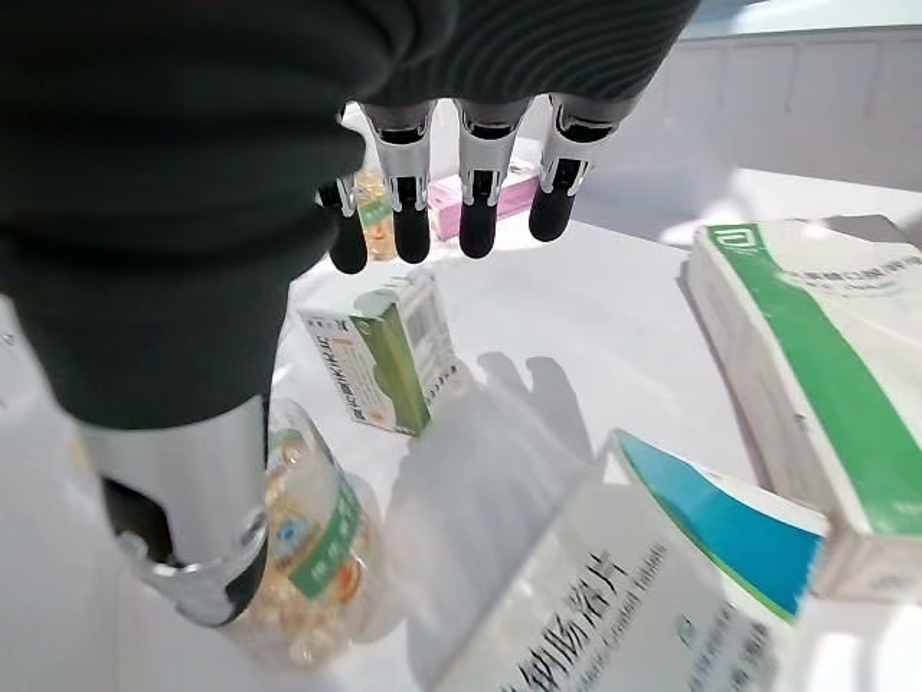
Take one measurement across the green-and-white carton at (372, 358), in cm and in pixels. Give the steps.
Physical span ~ 5.8 cm
Endpoints: (332, 380), (446, 320)
Span in the image = sqrt((446 - 332)**2 + (380 - 320)**2) = 129 px
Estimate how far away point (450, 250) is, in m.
0.343
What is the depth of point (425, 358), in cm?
19.4
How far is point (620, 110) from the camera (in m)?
0.111
